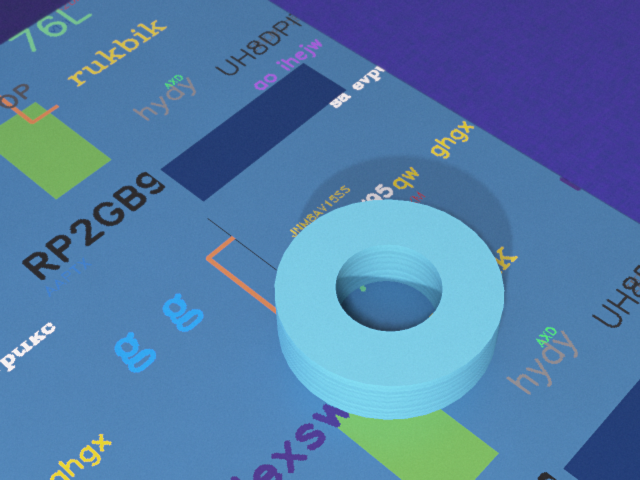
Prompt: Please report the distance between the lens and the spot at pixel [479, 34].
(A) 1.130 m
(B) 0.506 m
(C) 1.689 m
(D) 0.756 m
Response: (C) 1.689 m

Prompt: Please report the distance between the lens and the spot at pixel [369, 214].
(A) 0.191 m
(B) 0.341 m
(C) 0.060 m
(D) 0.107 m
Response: (B) 0.341 m

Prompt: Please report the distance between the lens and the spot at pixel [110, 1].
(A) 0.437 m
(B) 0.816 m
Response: (A) 0.437 m

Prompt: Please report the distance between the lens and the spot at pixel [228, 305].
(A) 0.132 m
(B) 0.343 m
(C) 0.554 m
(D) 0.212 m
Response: (B) 0.343 m

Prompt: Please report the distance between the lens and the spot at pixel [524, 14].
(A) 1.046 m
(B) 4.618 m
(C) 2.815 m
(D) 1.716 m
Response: (D) 1.716 m

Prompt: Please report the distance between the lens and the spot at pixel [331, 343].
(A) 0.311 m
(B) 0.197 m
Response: (A) 0.311 m

